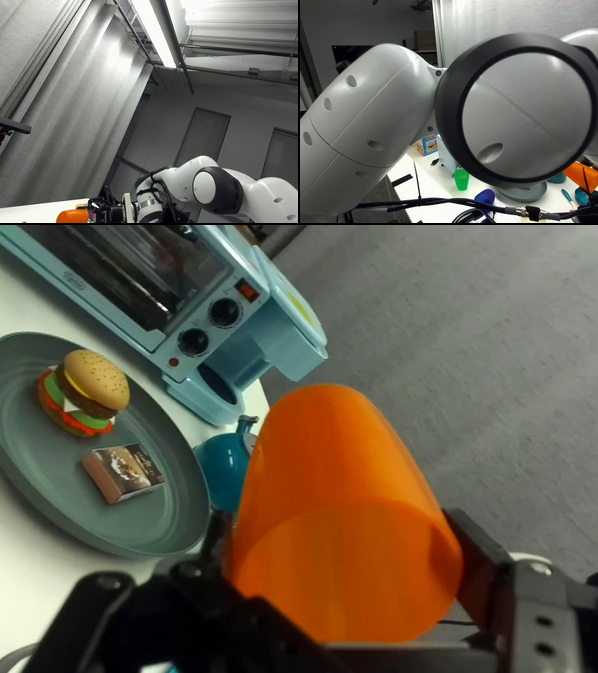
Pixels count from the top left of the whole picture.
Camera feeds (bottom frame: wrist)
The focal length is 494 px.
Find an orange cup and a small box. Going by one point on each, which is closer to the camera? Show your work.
Orange cup: at (331, 454), depth ≈ 15.7 cm
Small box: at (123, 471), depth ≈ 44.6 cm
Comparison: 15.7 < 44.6
Closer: orange cup
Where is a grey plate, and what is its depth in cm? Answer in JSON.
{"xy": [28, 447], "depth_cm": 40.4}
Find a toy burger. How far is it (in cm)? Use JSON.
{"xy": [88, 389], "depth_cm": 42.8}
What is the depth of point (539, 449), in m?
1.039
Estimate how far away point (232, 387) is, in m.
0.782
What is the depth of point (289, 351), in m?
0.649
